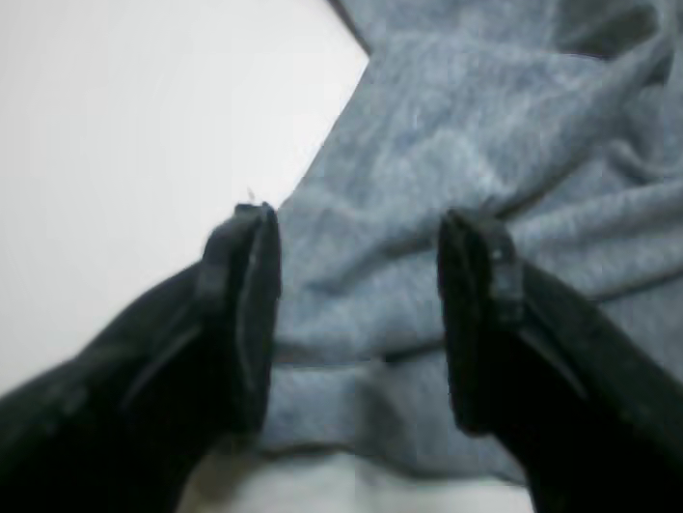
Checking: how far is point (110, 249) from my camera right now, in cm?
21.8 centimeters, roughly.
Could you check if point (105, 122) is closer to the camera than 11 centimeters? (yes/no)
no
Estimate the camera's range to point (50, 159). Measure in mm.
229 millimeters, roughly.
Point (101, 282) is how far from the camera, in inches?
8.4 inches or so.
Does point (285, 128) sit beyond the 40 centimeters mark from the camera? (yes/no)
no
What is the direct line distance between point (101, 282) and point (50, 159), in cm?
That's roughly 6.0 centimeters.
